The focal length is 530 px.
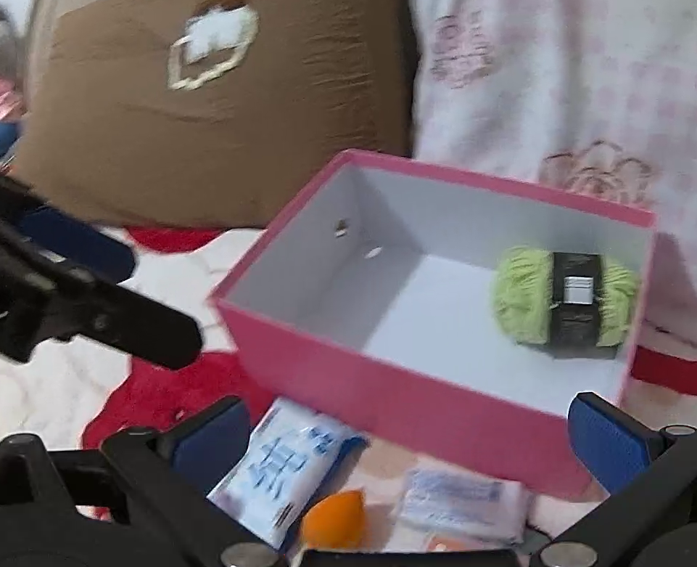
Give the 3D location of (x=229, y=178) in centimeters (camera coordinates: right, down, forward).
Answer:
(-13.3, -11.4, 58.1)

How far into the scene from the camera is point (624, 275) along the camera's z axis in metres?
0.378

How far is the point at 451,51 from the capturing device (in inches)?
17.70

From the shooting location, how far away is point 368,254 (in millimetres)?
555

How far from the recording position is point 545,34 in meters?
0.386

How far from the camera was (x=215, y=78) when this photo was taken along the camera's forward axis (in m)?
0.553

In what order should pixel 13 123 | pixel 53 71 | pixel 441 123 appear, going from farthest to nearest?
pixel 13 123, pixel 53 71, pixel 441 123

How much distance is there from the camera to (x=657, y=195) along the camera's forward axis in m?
0.388

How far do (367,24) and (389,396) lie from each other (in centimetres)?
35.4

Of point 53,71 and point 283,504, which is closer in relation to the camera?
point 283,504

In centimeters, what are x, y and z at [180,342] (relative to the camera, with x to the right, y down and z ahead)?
(-5.5, 1.9, 16.9)

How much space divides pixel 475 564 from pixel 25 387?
576 mm

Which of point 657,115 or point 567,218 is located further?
point 567,218

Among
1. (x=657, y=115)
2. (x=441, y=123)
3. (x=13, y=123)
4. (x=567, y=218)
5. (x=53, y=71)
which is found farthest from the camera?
(x=13, y=123)

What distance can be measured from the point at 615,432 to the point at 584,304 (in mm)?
311

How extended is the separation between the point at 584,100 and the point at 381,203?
21.5cm

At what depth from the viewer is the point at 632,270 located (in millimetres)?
403

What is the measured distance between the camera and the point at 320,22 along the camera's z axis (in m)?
0.486

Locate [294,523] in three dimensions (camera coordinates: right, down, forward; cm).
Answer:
(-4.2, 17.2, 36.3)

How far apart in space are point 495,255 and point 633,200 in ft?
0.457

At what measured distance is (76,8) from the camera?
785 millimetres

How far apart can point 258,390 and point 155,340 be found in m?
0.303

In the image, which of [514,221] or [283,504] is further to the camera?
[514,221]
